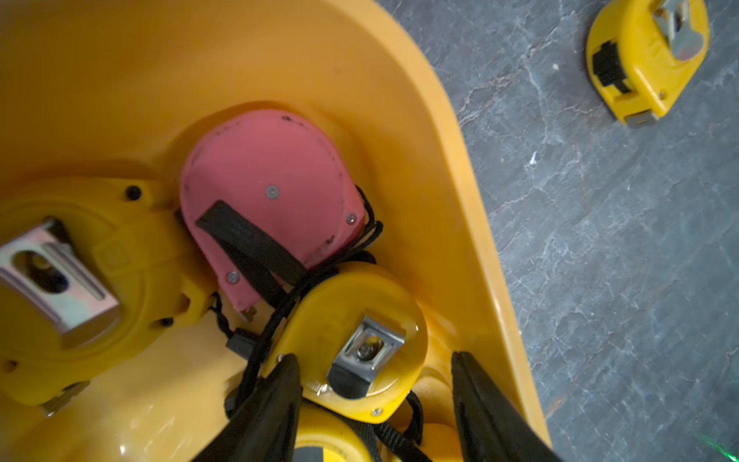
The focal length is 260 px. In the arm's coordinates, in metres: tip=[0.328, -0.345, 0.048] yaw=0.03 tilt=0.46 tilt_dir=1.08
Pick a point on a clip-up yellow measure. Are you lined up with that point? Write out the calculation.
Clip-up yellow measure: at (647, 39)
Where the gripper would land: (372, 370)
Error right in the image ≈ 0.144 m
Error up in the image ≈ 0.133 m
Image right, in the arm's axes = (cos(yaw), sin(yaw)) = (cos(0.03), sin(0.03)) = (1.000, 0.030)
Image up, in the arm's axes = (-sin(yaw), cos(yaw)) = (-0.030, 1.000)
Move = error right · image right + error up · image up = 0.144 · (1.000, 0.030) + 0.133 · (-0.030, 1.000) = (0.140, 0.137) m
New position = tip + move = (0.328, -0.345) + (0.140, 0.137) = (0.468, -0.208) m
Length of the move = √(0.140² + 0.137²) = 0.196 m
Lined up (within 0.02 m)? 0.196 ≥ 0.02, so no
